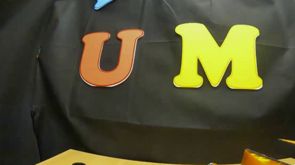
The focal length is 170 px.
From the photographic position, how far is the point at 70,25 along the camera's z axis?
0.734m

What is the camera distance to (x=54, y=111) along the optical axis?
66.1cm

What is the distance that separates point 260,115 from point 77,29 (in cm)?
88.2

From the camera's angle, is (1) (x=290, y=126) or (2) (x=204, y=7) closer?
(1) (x=290, y=126)

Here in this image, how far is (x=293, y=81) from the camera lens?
474 mm

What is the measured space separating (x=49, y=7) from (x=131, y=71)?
649 millimetres

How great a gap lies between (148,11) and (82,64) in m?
0.390

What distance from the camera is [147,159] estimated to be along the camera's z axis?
0.557 metres

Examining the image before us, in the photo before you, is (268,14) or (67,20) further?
(67,20)

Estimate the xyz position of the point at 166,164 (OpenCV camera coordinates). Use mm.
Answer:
(59, 323, 524)

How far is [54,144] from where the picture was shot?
644 mm

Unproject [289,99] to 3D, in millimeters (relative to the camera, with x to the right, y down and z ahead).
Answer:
(527, 58, 469)

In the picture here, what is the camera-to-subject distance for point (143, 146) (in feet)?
1.853

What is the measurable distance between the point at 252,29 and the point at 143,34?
17.60 inches

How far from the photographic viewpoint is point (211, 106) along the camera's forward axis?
0.536m

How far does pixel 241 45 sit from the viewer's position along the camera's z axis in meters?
0.562

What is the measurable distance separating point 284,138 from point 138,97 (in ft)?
1.971

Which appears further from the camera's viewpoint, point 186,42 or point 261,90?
point 186,42

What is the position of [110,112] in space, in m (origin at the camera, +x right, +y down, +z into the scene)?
(-0.139, 0.124, 0.614)

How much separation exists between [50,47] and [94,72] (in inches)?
10.83

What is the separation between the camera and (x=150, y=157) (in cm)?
55.6
